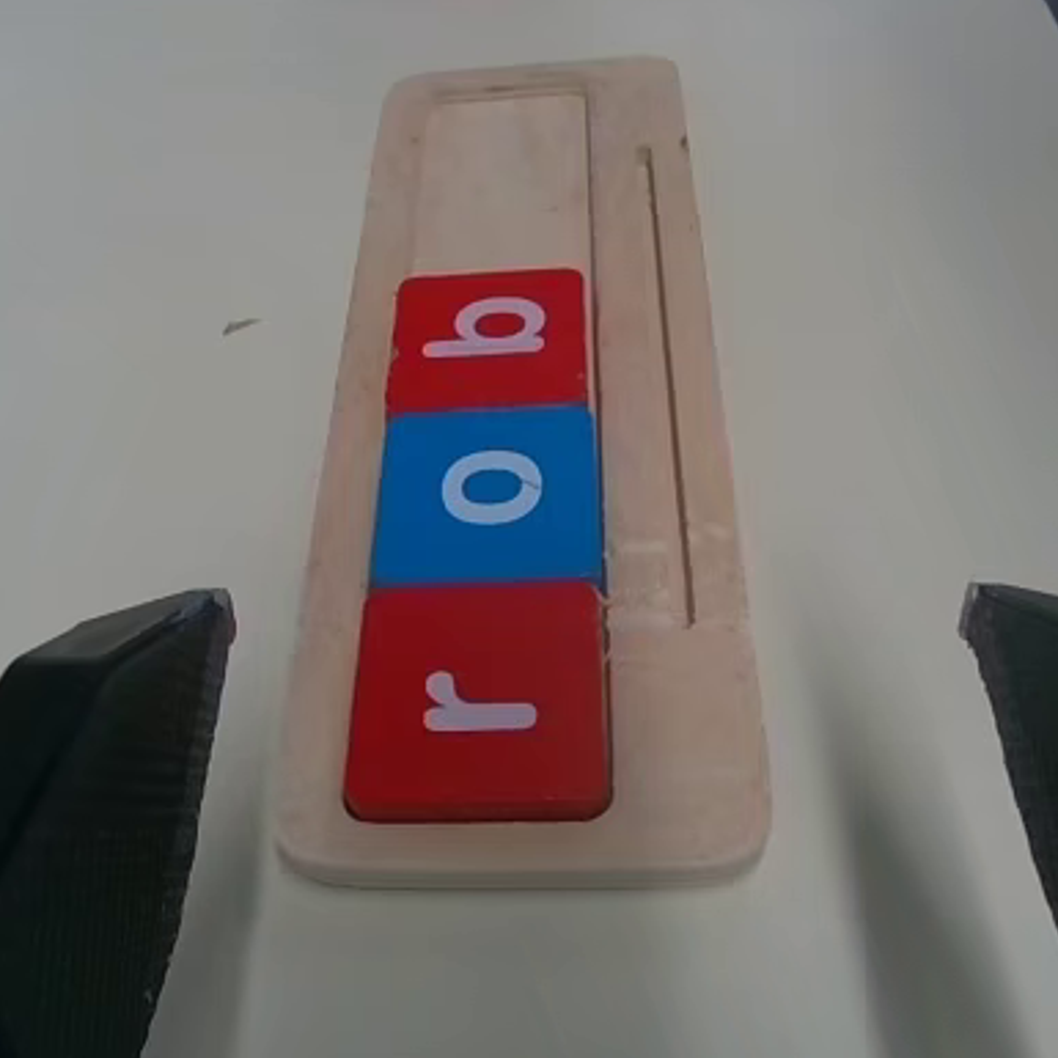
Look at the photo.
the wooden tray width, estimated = 54 mm
